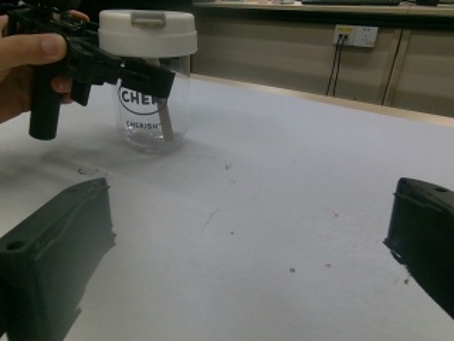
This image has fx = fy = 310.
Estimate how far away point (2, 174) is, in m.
0.274
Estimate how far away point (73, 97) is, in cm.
26.1
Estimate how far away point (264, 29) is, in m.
1.479
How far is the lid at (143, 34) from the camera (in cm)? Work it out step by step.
Real size ≈ 7.9 cm
Endpoints: (100, 34), (196, 34)
Size in the image = 196 - 100 = 96 px
Distance from the camera = focal length · real size / size in the image = 310 · 7.9 / 96 = 25.5 cm
